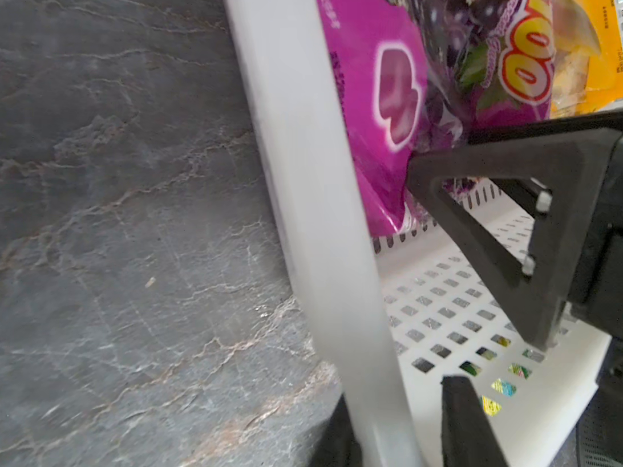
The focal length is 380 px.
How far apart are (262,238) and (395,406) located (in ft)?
0.366

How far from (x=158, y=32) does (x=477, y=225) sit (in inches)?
5.60

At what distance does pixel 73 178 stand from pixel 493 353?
6.43 inches

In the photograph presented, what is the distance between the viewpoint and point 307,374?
0.191m

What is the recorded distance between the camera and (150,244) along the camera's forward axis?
15.9 centimetres

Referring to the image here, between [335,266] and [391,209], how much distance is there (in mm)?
83

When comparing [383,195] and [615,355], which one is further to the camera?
[383,195]

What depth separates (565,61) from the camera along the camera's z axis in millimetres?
200

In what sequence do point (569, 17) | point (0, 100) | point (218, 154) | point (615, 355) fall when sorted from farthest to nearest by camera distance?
1. point (569, 17)
2. point (218, 154)
3. point (0, 100)
4. point (615, 355)

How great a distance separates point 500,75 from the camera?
0.157m

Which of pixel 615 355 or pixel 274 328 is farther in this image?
pixel 274 328

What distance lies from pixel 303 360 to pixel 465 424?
0.121 meters

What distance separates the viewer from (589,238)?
0.323 ft

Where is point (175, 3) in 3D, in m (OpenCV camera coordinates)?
(-0.052, -0.087, 0.161)

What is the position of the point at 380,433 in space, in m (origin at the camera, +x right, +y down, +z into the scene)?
(0.014, 0.036, 0.078)

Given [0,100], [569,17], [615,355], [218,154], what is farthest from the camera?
[569,17]

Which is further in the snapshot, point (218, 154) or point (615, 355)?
point (218, 154)

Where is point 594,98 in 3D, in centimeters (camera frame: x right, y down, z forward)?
(20.1, -8.9, 22.7)

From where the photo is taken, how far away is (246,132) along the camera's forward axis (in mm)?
175

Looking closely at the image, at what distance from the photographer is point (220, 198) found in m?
0.171

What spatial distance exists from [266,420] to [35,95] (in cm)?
14.1

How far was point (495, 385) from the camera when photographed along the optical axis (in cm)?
13.8

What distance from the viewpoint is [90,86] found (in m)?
0.149
